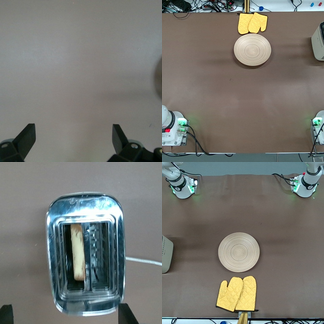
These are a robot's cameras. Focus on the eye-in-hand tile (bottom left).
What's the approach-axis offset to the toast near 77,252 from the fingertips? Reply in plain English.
Counting only the direction the gripper points, the toast near 77,252 is ahead of the jaw tips by 0.188 m.
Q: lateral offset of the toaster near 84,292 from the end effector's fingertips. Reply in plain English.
The lateral move that lines the hand up with the toaster near 84,292 is 0.027 m to the right.
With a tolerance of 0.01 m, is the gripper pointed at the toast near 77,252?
No
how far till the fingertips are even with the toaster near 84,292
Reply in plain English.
The toaster near 84,292 lies ahead of the gripper tips, along the gripper axis, by 0.196 m.
